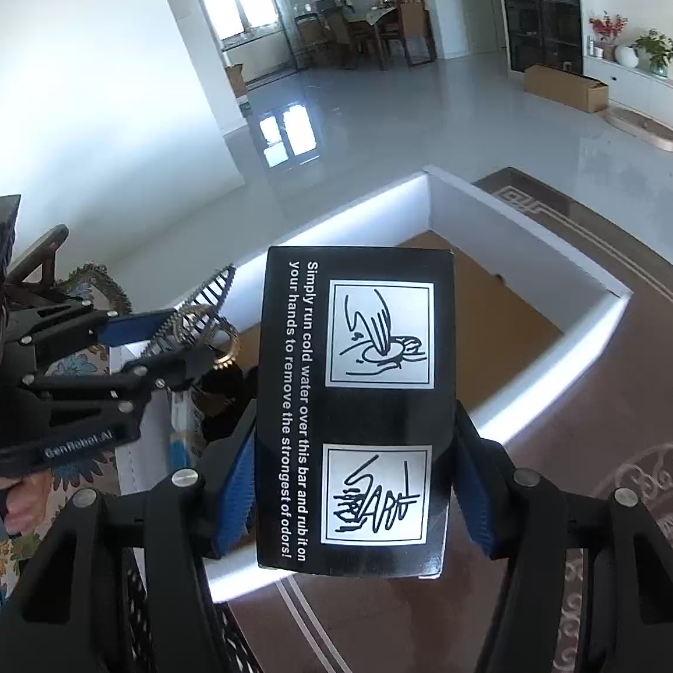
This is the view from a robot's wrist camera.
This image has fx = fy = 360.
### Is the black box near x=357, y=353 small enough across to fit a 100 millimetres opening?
yes

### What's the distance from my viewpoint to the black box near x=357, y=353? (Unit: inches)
3.6 inches

